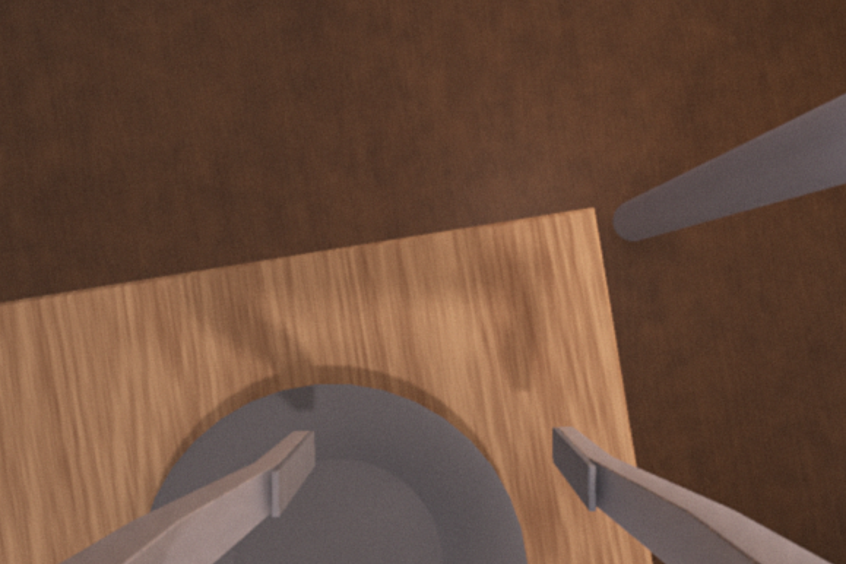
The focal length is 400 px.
EE-frame vertical error the plate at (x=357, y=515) (inches; positive means up) = -2
horizontal and vertical TCP correction for the point at (x=25, y=528) (inches; use signs: + is right and up) = [-8, -2]
tool tip to the point at (x=25, y=528) along axis (inches) = 2
TCP delta to the point at (x=441, y=351) (inches; use signs: + is right and up and forward) = [0, 1, 2]
